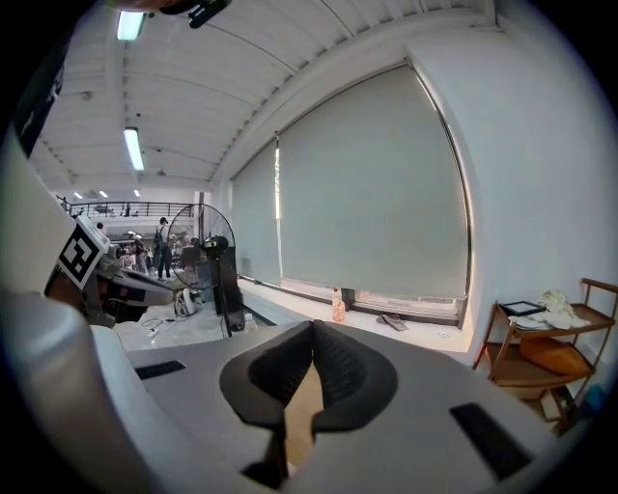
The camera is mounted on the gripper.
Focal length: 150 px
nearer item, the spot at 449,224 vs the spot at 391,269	spot at 449,224
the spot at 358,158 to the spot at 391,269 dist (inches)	38.5
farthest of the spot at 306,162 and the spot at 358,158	spot at 306,162
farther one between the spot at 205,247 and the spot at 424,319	spot at 205,247
